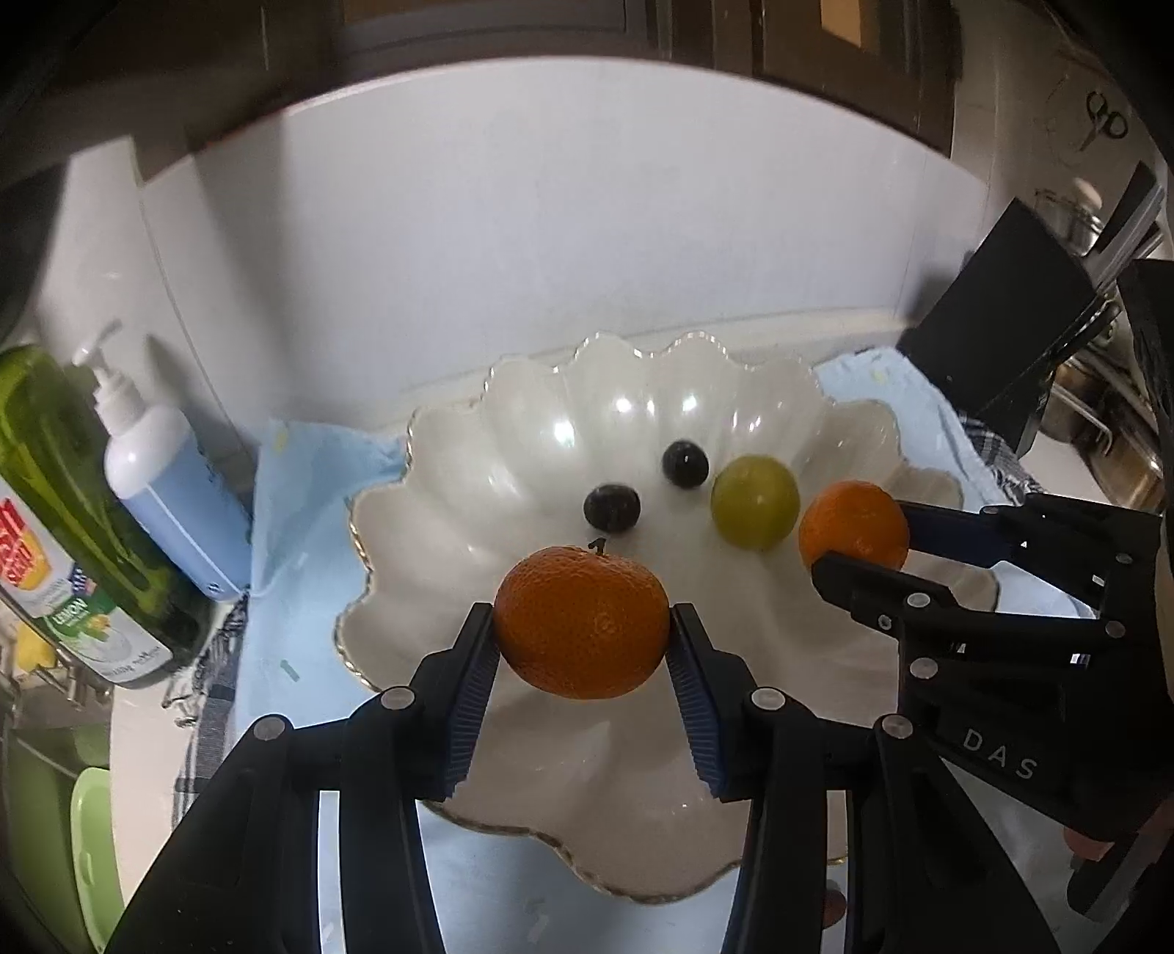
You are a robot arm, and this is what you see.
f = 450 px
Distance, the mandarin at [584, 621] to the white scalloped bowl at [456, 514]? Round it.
approx. 0.14 metres
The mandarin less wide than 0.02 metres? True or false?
false
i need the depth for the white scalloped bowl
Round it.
approx. 0.23 metres
